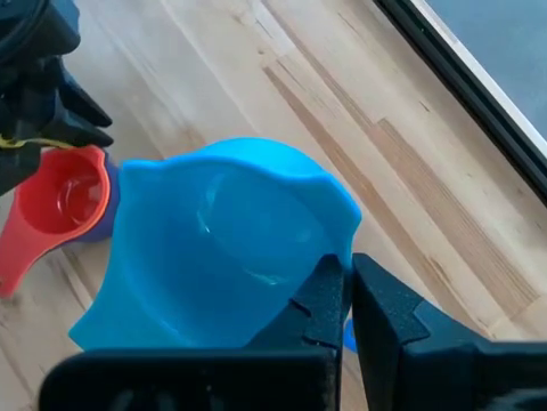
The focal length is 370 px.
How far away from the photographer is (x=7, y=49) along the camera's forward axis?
244 mm

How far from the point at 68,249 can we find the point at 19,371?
0.120m

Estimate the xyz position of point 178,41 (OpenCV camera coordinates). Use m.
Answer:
(-0.100, -0.174, 0.405)

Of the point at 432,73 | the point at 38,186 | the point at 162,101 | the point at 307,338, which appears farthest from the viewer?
the point at 162,101

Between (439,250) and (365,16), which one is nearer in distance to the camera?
(439,250)

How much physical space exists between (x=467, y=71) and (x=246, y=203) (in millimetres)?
319

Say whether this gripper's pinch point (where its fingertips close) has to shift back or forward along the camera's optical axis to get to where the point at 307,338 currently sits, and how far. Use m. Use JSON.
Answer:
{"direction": "back", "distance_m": 0.048}

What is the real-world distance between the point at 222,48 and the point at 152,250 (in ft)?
1.065

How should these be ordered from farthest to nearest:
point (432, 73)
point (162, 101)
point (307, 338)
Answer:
point (162, 101), point (432, 73), point (307, 338)

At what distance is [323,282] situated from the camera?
0.083m

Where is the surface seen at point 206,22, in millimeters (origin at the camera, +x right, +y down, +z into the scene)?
(-70, -196, 404)

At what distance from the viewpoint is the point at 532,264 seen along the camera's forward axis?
1.064 ft

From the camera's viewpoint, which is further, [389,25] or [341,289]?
[389,25]

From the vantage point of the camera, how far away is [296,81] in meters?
0.381

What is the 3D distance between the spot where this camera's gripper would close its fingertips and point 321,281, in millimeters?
26

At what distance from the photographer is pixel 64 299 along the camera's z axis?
1.240 feet

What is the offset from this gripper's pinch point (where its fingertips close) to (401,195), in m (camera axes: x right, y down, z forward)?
(0.103, -0.028, 0.243)

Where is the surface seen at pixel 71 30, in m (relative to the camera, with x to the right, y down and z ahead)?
(-0.130, -0.113, 0.252)

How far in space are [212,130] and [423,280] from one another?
0.837 feet

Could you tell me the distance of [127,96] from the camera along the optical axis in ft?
1.320

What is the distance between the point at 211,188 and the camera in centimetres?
12.8

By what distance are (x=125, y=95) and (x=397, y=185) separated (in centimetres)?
29.5

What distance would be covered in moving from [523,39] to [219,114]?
1344 mm

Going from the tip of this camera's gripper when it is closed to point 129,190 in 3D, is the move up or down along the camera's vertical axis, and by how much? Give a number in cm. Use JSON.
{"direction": "up", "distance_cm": 2.3}

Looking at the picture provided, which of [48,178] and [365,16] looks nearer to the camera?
[48,178]

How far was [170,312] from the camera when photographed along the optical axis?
0.129 metres

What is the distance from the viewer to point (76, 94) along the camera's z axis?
1.079 ft
